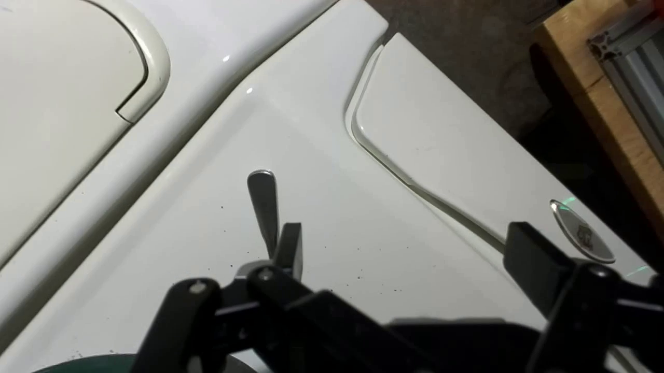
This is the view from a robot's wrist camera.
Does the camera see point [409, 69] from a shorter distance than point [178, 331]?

nope

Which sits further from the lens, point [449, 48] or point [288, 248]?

point [449, 48]

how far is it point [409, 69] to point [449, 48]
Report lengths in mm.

895

